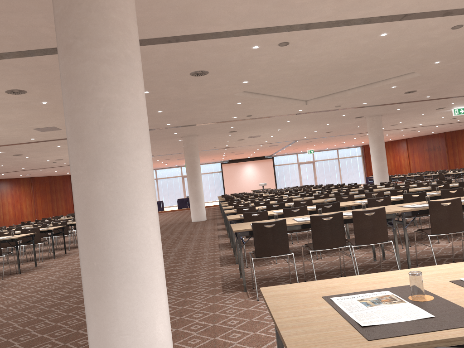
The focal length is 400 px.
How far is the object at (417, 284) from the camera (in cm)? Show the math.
Edge pixels: (417, 270), (420, 301)
True size ~ 13.4 cm
Size in the image = sqrt((420 - 417)**2 + (301 - 270)**2) = 31 px
Depth = focal length * true size / size in the image = 400 * 13.4 / 31 = 172.9 cm
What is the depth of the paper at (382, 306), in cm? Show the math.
Edge pixels: (330, 298), (433, 316)
True size ~ 44.5 cm
Size in the image = sqrt((433 - 330)**2 + (316 - 298)**2) = 105 px
Depth = focal length * true size / size in the image = 400 * 44.5 / 105 = 169.5 cm
